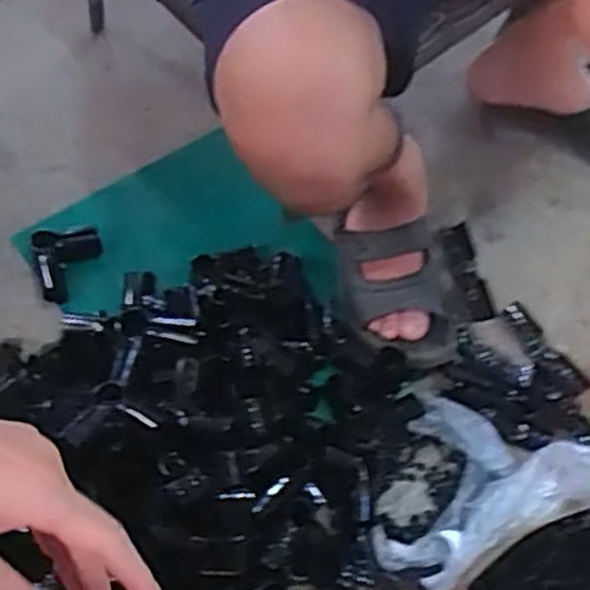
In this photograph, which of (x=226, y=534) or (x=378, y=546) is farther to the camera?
(x=378, y=546)

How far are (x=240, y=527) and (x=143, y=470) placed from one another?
10.2 cm

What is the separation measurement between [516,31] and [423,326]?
1.330 ft

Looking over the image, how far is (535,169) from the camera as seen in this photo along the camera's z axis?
3.754ft

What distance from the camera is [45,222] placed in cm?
96.2

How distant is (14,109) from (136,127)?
0.151 meters

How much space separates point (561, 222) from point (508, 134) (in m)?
0.137

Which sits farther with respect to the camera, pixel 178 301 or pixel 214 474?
pixel 178 301

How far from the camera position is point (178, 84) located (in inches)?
43.18

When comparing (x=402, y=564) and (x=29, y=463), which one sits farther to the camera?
(x=402, y=564)

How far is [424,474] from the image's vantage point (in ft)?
3.011

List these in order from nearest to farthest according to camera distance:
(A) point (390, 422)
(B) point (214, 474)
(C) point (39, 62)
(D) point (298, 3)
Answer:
(D) point (298, 3) < (B) point (214, 474) < (A) point (390, 422) < (C) point (39, 62)

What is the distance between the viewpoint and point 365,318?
96.1 centimetres

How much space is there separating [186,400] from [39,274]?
27.0cm

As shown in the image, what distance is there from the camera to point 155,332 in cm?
81.1

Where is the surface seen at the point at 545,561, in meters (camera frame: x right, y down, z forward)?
(0.250, 0.268, 0.855)

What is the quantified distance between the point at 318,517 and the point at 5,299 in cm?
41.8

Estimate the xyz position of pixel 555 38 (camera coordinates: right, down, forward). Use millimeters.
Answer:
(310, -306, 1082)

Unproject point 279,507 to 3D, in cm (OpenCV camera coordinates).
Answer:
(-1.5, 20.4, 79.8)

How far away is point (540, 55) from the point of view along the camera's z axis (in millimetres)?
1094

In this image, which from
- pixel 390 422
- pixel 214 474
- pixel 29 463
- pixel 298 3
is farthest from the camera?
pixel 390 422

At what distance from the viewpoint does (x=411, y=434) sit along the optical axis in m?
0.919

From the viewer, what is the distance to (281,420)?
803 millimetres
